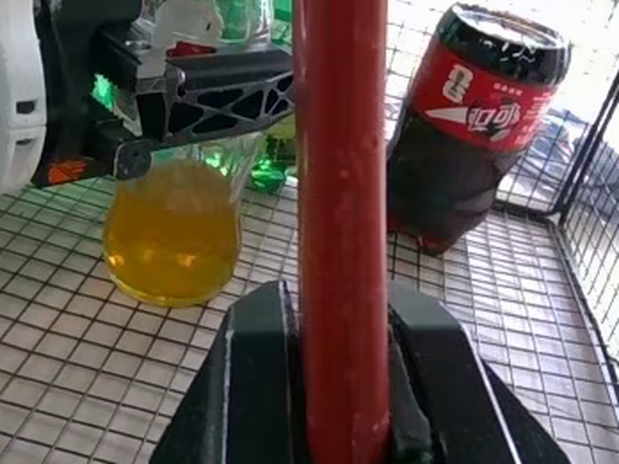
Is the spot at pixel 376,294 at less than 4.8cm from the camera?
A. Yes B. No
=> B
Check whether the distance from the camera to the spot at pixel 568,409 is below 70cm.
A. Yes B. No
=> A
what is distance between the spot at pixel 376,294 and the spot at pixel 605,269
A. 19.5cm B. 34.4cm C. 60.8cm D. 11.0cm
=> B
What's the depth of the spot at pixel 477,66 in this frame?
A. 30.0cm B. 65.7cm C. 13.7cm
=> A
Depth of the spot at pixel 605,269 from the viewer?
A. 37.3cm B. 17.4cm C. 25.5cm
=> A
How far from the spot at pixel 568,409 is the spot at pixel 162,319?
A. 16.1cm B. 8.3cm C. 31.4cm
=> A
